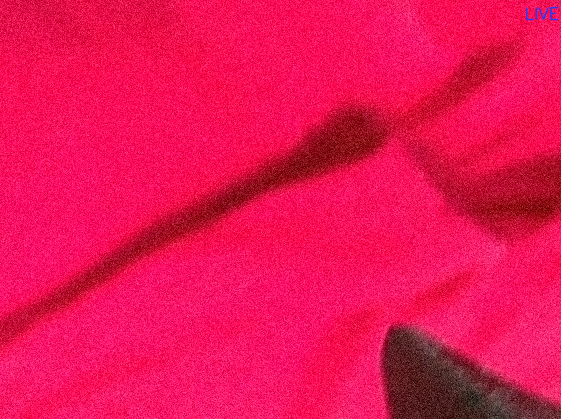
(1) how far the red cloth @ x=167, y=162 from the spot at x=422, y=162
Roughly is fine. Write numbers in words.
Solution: eight centimetres
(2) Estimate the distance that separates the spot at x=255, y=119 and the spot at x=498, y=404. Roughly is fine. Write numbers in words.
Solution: ten centimetres
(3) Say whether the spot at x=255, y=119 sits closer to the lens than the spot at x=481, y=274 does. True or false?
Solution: true
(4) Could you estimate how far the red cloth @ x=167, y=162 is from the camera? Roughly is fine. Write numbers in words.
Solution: nineteen centimetres
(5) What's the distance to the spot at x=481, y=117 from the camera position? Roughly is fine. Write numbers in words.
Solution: twenty-four centimetres
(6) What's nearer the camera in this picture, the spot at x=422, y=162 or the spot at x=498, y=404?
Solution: the spot at x=498, y=404
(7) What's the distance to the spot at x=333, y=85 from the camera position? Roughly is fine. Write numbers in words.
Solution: twenty centimetres
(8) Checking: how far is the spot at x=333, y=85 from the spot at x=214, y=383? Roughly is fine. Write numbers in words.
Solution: ten centimetres
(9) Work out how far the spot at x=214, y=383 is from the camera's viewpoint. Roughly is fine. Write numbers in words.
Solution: twenty-five centimetres
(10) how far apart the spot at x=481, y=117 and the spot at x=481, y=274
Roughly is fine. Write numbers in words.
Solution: eight centimetres
